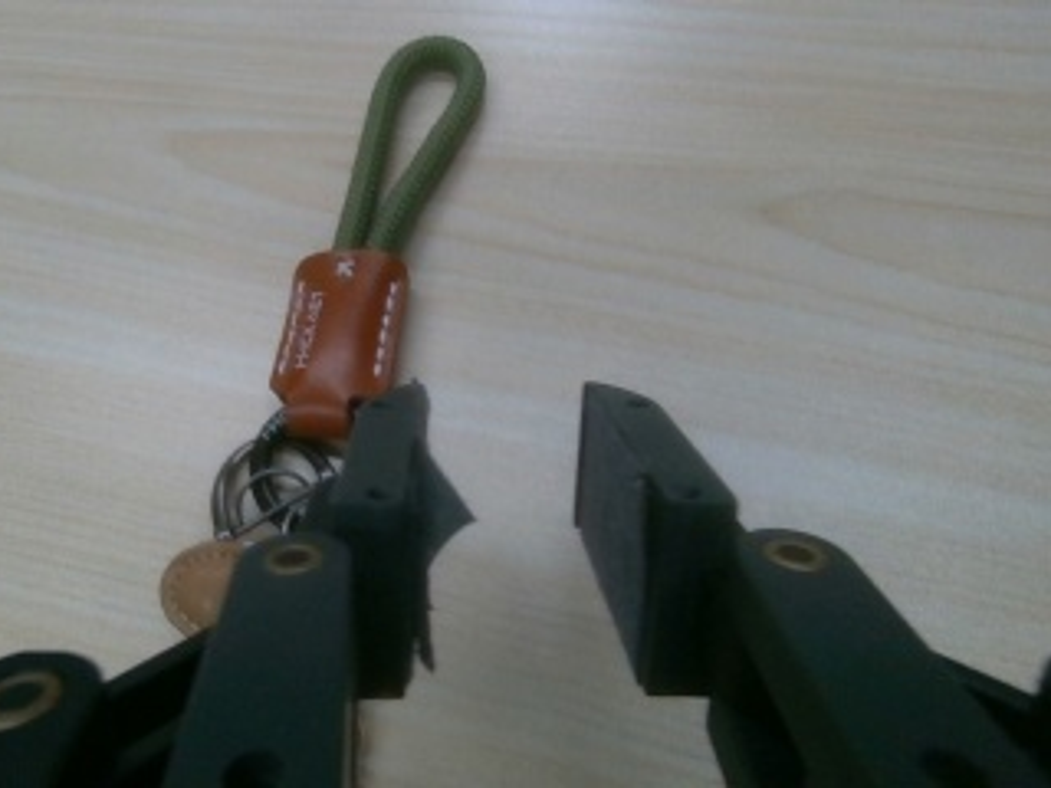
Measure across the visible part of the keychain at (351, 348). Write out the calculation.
Physical size ≈ 2.4 cm
Edge pixels: (288, 321), (396, 368)
Size in the image = sqrt((396 - 288)^2 + (368 - 321)^2) = 118 px
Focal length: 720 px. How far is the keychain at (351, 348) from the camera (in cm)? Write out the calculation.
Depth = focal length * physical size / size in the image = 720 * 2.4 / 118 = 14.6 cm
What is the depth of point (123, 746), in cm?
6.0
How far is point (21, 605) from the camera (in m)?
0.142
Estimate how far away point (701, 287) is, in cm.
15.0
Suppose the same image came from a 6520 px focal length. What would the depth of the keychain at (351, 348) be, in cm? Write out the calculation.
Depth = focal length * physical size / size in the image = 6520 * 2.4 / 118 = 132.6 cm
